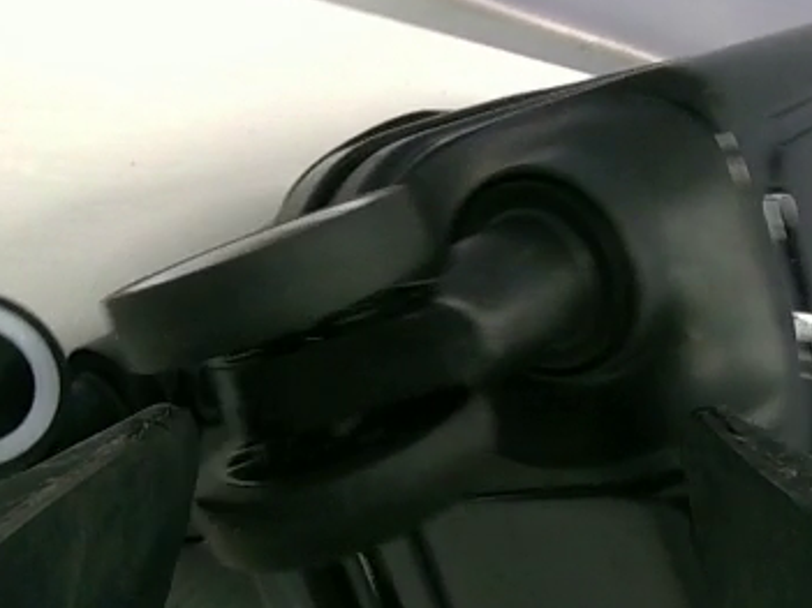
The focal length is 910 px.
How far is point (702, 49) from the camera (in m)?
0.721
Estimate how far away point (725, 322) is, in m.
0.174
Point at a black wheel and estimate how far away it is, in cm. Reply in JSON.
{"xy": [260, 290], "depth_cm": 12.9}
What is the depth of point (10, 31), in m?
0.313
